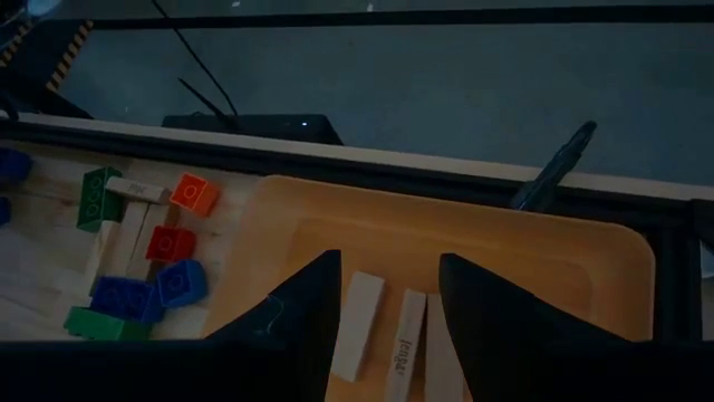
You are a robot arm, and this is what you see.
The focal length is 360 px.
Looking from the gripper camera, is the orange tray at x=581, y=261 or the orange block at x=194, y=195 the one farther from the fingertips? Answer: The orange block.
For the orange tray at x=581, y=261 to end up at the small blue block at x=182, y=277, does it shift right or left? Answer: Left.
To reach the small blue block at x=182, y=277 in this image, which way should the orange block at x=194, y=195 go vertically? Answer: Down.
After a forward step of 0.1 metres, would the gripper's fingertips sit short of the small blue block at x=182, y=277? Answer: Yes.
